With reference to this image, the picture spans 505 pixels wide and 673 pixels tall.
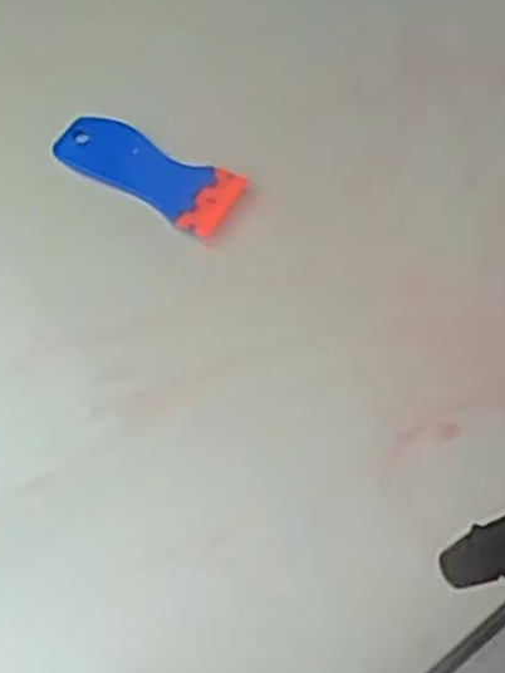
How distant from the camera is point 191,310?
1.489ft

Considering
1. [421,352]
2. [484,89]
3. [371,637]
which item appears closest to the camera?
[371,637]

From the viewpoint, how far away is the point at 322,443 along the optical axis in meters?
0.437

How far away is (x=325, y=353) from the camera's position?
0.452 metres

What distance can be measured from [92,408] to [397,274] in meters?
0.157

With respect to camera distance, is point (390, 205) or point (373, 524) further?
point (390, 205)

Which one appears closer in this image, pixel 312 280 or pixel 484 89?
pixel 312 280

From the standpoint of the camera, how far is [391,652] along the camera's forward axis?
0.415 meters

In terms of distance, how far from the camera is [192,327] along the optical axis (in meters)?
0.450

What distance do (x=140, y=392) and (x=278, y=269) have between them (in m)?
0.087

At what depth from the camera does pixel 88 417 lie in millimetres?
431

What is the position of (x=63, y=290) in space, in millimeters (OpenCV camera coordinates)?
(-89, -22, 461)

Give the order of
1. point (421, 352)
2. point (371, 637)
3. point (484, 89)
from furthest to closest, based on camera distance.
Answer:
point (484, 89) > point (421, 352) > point (371, 637)

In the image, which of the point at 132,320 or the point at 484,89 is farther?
the point at 484,89

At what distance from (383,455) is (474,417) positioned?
0.044 meters

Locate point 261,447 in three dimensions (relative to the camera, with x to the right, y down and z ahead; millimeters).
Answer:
(4, 47, 434)

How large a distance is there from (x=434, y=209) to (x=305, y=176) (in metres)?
0.065

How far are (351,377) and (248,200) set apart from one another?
4.03 inches

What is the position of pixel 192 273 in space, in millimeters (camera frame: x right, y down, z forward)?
(-28, -30, 461)

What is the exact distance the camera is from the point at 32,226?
1.554 ft

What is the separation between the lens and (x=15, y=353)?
44.4 cm

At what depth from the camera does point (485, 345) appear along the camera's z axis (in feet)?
1.522

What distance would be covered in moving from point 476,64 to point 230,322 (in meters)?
0.211
